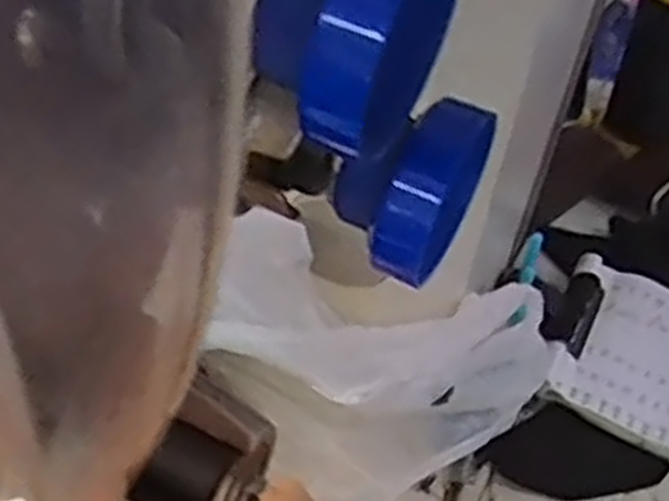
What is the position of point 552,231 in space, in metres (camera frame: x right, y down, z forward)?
(0.132, -0.011, 0.608)

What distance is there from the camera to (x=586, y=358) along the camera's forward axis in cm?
51.5

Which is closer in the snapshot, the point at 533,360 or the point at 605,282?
the point at 533,360

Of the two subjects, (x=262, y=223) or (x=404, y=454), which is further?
(x=404, y=454)

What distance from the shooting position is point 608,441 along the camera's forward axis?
49.6cm

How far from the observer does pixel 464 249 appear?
42.1cm

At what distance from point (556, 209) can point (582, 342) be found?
12.9 cm

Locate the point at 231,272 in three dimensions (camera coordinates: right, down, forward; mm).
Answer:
(-40, 9, 386)

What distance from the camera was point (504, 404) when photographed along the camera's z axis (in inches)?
18.63

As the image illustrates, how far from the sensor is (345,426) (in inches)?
17.42

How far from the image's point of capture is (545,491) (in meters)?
0.474

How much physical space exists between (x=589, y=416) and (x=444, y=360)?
0.125 metres

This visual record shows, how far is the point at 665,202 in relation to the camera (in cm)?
59.4

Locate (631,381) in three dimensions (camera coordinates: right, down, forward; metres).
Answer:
(0.153, 0.068, 0.512)

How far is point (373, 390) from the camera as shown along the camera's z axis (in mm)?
407

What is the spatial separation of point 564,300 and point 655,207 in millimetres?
99

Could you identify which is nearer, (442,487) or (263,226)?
(263,226)

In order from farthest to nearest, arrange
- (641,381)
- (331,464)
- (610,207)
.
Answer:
1. (610,207)
2. (641,381)
3. (331,464)

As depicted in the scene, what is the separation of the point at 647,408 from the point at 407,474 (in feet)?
0.453

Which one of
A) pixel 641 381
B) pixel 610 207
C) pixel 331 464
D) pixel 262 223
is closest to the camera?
pixel 262 223

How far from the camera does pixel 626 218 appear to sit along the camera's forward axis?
0.607 m

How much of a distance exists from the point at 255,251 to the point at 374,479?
0.422 feet

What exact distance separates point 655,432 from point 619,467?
28 mm
